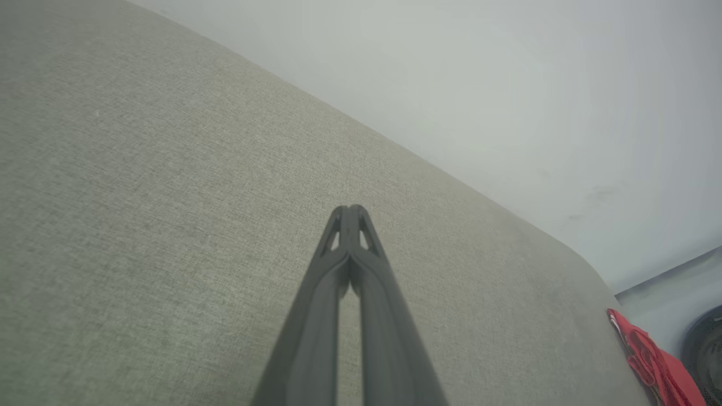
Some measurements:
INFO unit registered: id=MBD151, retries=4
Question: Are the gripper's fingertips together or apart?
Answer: The gripper's fingertips are together.

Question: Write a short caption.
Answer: A gripper points across a broad, plain greyish surface beside a pale wall.

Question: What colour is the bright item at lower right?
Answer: Red

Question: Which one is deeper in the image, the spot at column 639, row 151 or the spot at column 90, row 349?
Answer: spot at column 639, row 151

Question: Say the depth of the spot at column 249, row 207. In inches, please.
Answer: 8.6

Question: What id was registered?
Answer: The registered id was MBD151.

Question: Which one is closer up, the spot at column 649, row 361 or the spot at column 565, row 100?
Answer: spot at column 649, row 361

